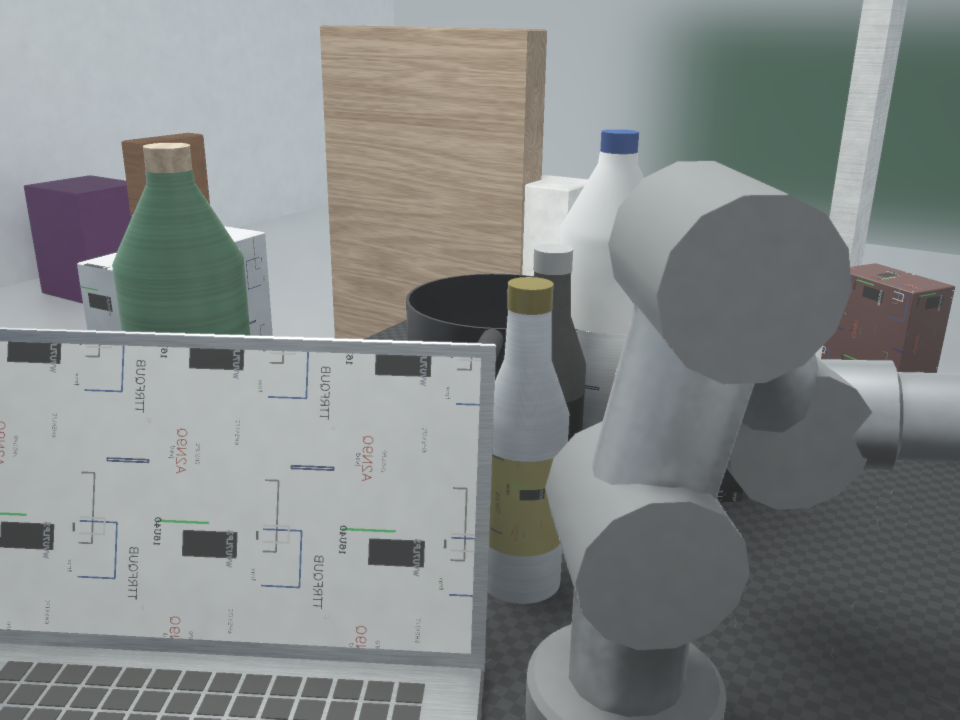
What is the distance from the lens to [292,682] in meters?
0.540

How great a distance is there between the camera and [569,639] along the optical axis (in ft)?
1.797

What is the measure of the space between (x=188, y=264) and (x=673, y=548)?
0.361 metres

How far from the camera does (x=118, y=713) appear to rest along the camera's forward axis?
51.4 cm

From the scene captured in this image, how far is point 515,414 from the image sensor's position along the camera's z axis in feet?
1.932

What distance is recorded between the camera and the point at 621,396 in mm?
445

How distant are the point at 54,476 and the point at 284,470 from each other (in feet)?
0.494

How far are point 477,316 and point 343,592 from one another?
21.05 inches

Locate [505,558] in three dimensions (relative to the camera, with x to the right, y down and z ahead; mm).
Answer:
(18, 141, 627)

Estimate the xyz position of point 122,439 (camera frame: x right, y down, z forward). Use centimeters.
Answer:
(-23.0, 5.1, 56.8)

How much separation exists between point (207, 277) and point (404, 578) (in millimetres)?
238

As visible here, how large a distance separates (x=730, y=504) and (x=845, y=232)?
6.066ft

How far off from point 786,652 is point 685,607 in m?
0.191

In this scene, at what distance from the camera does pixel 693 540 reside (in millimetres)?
432

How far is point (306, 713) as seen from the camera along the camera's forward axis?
516 mm

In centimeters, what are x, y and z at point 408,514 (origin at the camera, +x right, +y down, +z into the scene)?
(-4.5, 9.8, 55.8)

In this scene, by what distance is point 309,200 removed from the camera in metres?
5.467

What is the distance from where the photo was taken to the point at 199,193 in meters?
0.604
